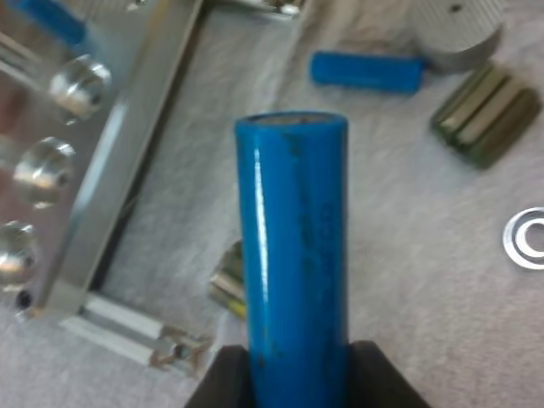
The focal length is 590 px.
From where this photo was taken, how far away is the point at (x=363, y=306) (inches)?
The point at (x=363, y=306) sits about 12.4 inches away.
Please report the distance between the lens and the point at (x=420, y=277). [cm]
Depth: 30.8 centimeters.
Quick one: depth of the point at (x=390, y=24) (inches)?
I'd estimate 13.4 inches.
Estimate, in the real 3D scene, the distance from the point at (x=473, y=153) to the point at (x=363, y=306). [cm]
Looks like 9.8 centimeters.
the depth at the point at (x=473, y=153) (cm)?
Estimated at 28.7 centimeters.
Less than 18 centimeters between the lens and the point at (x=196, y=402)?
Yes.
